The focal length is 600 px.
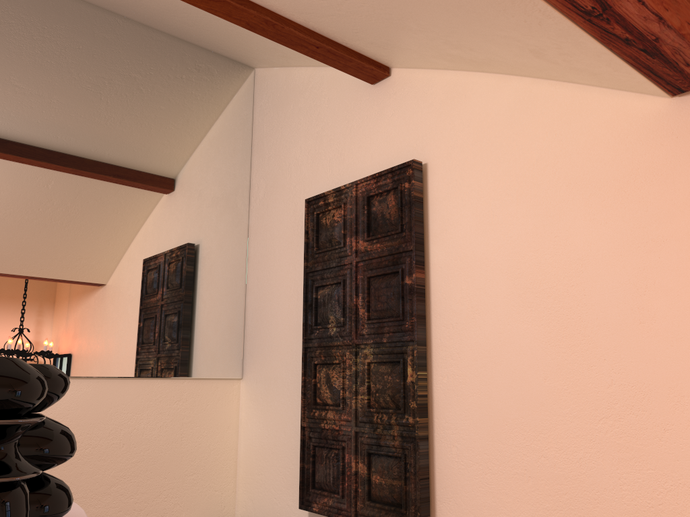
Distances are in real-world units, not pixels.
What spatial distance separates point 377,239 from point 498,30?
0.91 metres

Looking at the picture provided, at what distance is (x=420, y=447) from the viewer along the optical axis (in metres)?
1.95

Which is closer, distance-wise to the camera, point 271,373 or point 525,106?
point 525,106

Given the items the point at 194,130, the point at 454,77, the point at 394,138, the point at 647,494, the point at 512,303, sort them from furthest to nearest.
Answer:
the point at 194,130, the point at 394,138, the point at 454,77, the point at 512,303, the point at 647,494

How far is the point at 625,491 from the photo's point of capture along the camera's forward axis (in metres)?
1.50

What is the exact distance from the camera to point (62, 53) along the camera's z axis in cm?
260

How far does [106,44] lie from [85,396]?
1589 millimetres

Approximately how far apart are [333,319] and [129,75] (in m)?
1.53

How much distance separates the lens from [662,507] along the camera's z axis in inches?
56.5

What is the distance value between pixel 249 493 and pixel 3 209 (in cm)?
161

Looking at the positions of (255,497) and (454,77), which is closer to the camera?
(454,77)

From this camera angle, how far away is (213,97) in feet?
10.1

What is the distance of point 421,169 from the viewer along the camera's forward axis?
7.06 ft

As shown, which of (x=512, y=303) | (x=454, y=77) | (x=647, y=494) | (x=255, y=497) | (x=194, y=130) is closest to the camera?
(x=647, y=494)

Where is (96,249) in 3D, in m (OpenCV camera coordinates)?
(-1.06, -0.14, 2.54)

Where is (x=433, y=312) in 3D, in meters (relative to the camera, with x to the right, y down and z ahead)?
(0.30, 0.10, 2.04)

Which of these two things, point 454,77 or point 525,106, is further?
point 454,77

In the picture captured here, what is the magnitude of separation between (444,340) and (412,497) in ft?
1.71

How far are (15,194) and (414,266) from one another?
5.27ft

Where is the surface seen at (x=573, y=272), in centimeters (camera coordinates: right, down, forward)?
(64, -3, 167)

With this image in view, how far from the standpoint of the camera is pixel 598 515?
1.55 m

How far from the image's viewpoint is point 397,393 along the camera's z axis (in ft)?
6.71

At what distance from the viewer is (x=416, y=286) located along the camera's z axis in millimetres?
2035
